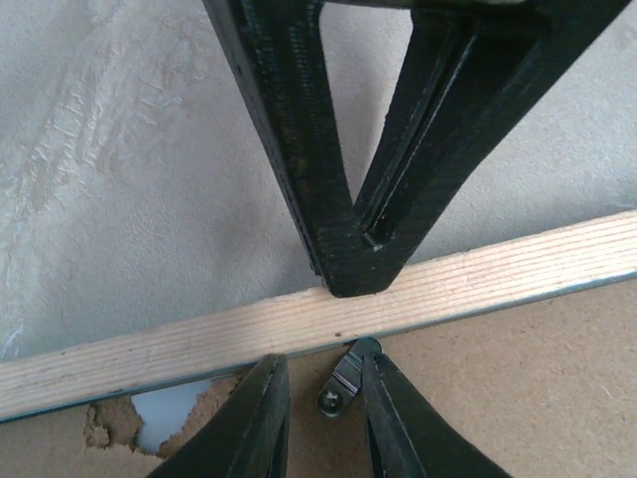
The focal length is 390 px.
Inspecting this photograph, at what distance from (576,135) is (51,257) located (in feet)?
0.567

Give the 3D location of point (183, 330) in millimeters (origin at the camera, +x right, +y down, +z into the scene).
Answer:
(-34, 23, 97)

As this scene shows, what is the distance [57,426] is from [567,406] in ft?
0.430

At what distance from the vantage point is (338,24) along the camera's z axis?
5.52 inches

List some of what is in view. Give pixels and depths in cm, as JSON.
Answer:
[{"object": "wood rail", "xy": [200, 334], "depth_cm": 9.6}, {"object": "small metal clip", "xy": [343, 382], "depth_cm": 9.6}]

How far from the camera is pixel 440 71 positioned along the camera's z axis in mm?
71

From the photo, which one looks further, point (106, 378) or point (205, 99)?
point (205, 99)

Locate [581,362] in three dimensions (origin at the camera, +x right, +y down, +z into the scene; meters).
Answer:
(0.062, 0.029, 0.091)

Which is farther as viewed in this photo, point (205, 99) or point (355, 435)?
point (205, 99)

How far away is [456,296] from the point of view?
90 millimetres

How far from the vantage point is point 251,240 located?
0.400 ft

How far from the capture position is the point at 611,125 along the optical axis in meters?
0.115

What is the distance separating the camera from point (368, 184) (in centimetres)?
8.8

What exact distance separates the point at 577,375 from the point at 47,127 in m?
0.189

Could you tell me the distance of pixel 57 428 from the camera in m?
0.105

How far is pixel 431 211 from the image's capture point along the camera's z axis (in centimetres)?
7.6

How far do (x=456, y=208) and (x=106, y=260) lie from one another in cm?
11.2
